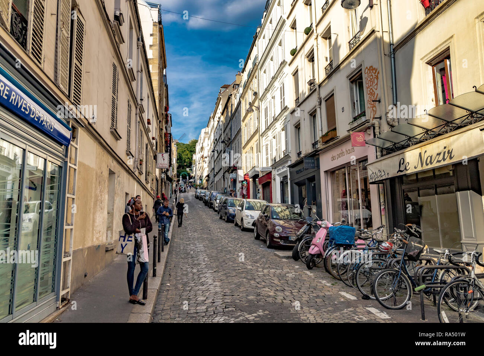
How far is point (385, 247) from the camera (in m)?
6.699
